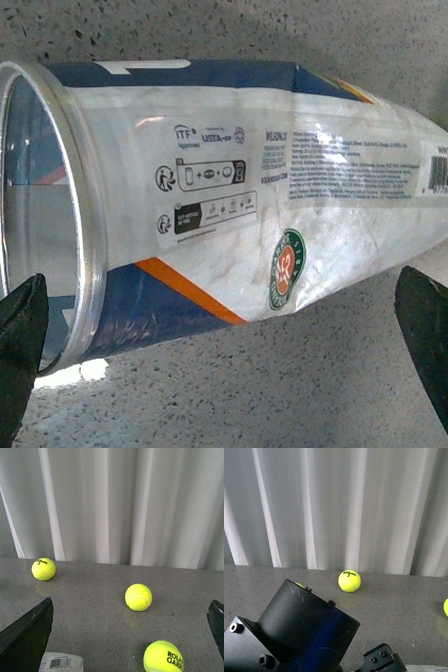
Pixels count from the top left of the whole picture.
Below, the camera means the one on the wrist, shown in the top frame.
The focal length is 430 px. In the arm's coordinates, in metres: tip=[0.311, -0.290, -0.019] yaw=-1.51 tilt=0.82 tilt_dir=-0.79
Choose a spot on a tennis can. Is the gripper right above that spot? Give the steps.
Tennis can: at (262, 204)
Going straight down, the gripper lands at: (184, 280)
Offset right in the image ≈ 0.029 m
Offset up in the image ≈ 0.020 m
Image right, in the arm's axes = (cos(yaw), sin(yaw)) = (cos(-1.51), sin(-1.51)) = (0.061, -0.998)
Image up, in the arm's axes = (-sin(yaw), cos(yaw)) = (0.998, 0.061)
Move = offset right * image right + offset up * image up = 0.029 * (0.061, -0.998) + 0.020 * (0.998, 0.061) = (0.022, -0.028) m
New position = tip + move = (0.311, -0.290) + (0.022, -0.028) = (0.333, -0.318) m
Distance to move = sqrt(0.022^2 + (-0.028)^2) = 0.036 m
Lined up (within 0.02 m)? 0.036 >= 0.02, so no
